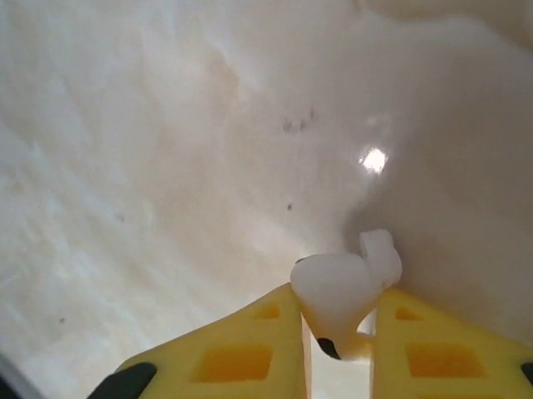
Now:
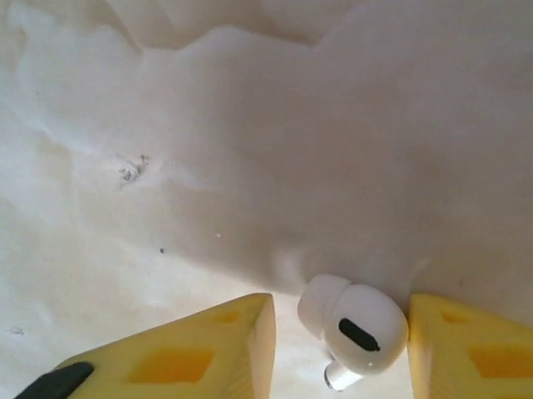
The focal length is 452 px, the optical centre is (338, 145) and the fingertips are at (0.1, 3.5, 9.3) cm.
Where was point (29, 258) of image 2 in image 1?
[155, 161]
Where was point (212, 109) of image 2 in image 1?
[411, 96]
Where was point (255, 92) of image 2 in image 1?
[470, 97]
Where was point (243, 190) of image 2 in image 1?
[403, 185]
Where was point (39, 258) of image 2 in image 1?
[165, 165]
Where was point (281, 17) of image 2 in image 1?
out of view
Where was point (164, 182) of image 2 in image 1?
[322, 145]
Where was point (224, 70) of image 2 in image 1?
[446, 63]
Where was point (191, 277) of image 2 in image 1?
[307, 241]
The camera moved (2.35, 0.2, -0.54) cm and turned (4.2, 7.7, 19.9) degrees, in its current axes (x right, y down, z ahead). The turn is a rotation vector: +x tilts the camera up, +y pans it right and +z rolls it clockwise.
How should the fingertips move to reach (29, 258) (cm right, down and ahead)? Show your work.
Match in image 1: (155, 161)
Lens distortion: small
Without the rotation = (155, 161) rotated by (-4.2, -7.7, -19.9) degrees = (103, 273)
Parallax in x = 103 - 29 = 74 px
Pixels from centre = 103 - 338 = -235 px
Depth = (focal length * move right - pixels from centre * move ahead) / parallax = (452 * 2.35 - (-235) * (-0.54)) / 74 = (1062.2 - 126.9) / 74 = 935.3 / 74 = 12.6 cm
Right of the camera ~ -8.8 cm
Down from the camera ~ 3.2 cm
From the fingertips = (right, down, depth) - fingertips = (-8.8, 3.2, 12.6) - (0.1, 3.5, 9.3) = (-8.9, -0.3, 3.3) cm
Between the fingers? no
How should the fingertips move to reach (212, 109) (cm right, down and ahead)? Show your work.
Match in image 1: (411, 96)
Lens distortion: small
Without the rotation = (411, 96) rotated by (-4.2, -7.7, -19.9) degrees = (336, 118)
Parallax in x = 336 - 212 = 124 px
Pixels from centre = 336 - 338 = -2 px
Depth = (focal length * move right - pixels from centre * move ahead) / parallax = (452 * 2.35 - (-2) * (-0.54)) / 124 = (1062.2 - 1.08) / 124 = 1061.12 / 124 = 8.6 cm
Right of the camera = (x - centre x) * depth / focal length = (212 - 338) * 8.6 / 452 = -2.4 cm
Down from the camera = (y - centre y) * depth / focal length = (109 - 145) * 8.6 / 452 = -0.7 cm
From the fingertips = (right, down, depth) - fingertips = (-2.4, -0.7, 8.6) - (0.1, 3.5, 9.3) = (-2.5, -4.2, -0.7) cm
Between the fingers? no
